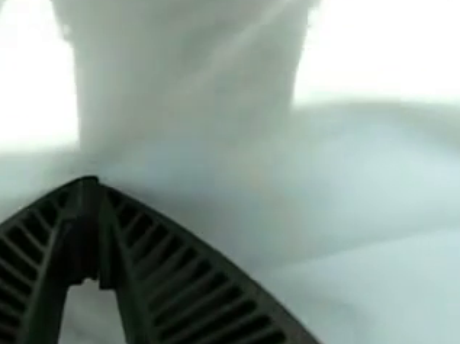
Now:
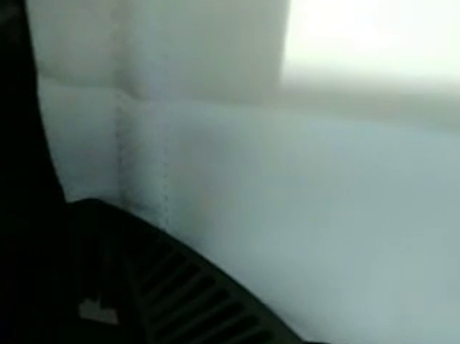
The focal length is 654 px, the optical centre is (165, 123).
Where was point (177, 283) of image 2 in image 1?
on the gripper
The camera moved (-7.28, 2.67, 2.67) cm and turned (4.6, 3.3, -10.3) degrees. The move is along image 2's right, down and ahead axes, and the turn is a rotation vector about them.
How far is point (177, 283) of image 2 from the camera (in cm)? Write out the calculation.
In image 1: it moves with the camera, so can't triangulate
Depth by eye: about 11.1 cm
